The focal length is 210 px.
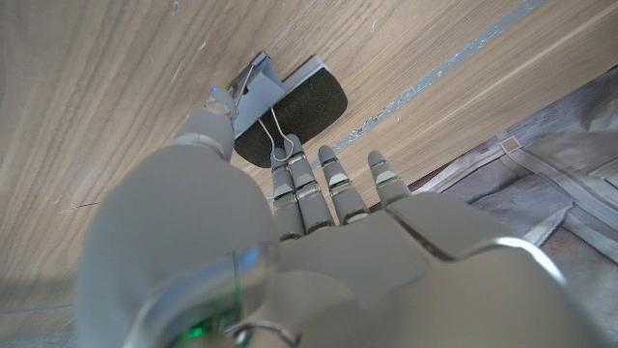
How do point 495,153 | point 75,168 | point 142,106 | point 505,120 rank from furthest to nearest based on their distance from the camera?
point 495,153, point 505,120, point 75,168, point 142,106

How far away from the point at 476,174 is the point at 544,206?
10.3cm

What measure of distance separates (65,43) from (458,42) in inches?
12.54

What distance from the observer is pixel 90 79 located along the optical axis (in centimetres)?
15.0

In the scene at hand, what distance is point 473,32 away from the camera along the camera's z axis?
21.5cm

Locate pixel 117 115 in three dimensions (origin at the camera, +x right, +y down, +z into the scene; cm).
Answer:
(-15.1, -4.8, 17.4)

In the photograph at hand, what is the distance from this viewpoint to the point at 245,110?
17.5 cm

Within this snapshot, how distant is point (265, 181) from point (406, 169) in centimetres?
27.4

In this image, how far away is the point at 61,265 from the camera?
1.039ft

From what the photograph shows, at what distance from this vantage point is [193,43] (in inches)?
5.95

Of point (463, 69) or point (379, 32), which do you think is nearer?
point (379, 32)

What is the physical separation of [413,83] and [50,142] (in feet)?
1.135

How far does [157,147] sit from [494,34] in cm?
36.0

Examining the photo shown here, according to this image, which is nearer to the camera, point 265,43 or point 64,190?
point 265,43

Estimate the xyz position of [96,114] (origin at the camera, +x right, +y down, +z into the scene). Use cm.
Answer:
(-16.4, -4.7, 16.9)

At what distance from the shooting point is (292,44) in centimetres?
17.2

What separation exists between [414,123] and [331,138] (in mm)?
127

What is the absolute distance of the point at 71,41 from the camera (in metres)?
0.132

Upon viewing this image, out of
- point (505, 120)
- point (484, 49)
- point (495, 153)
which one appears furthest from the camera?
point (495, 153)

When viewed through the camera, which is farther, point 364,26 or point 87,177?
point 87,177

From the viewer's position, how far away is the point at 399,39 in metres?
0.196

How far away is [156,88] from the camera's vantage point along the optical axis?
167 mm

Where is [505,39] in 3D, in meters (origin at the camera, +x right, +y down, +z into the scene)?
(0.218, -0.140, 0.233)
